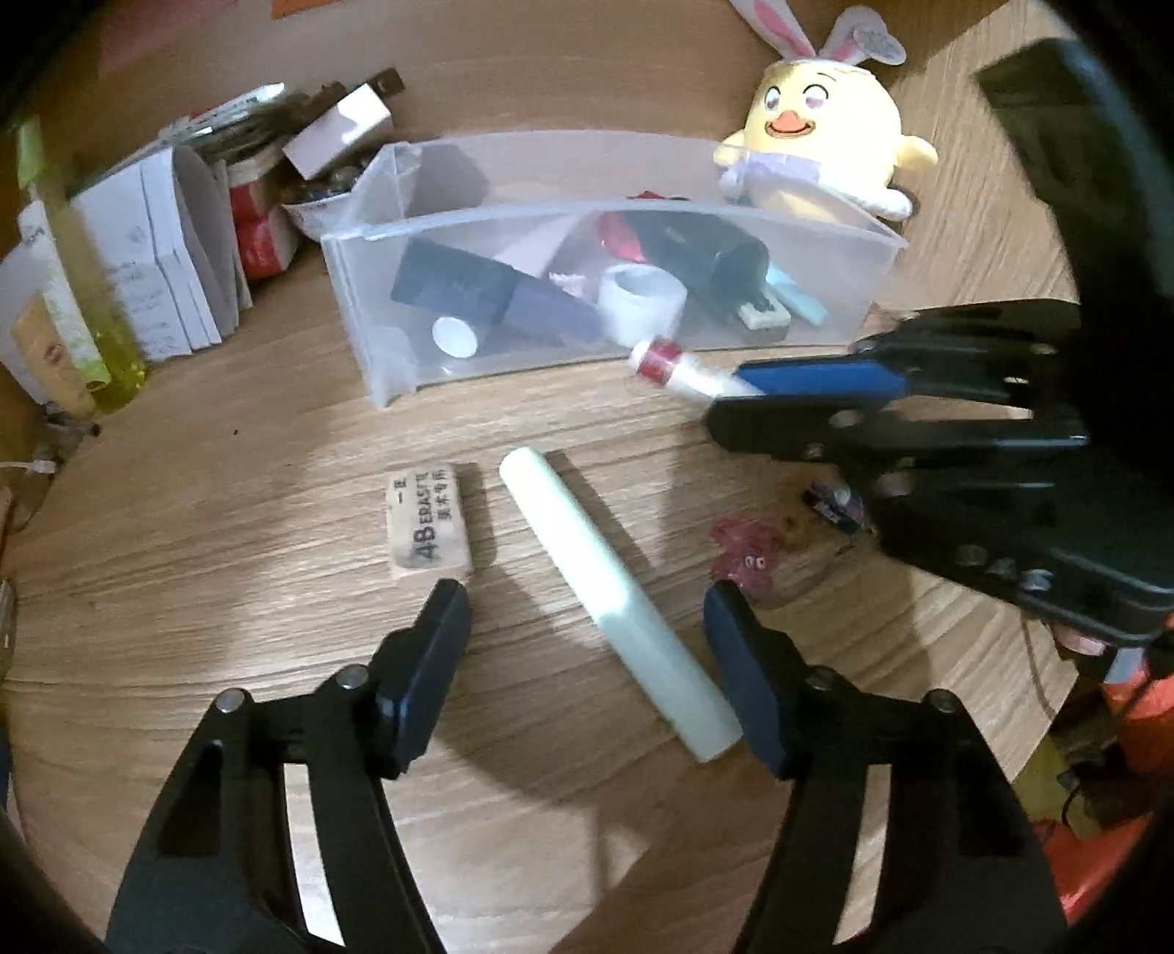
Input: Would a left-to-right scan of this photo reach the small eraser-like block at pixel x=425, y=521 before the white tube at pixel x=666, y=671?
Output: yes
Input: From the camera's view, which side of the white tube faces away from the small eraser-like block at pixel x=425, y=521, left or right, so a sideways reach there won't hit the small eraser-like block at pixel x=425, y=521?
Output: right
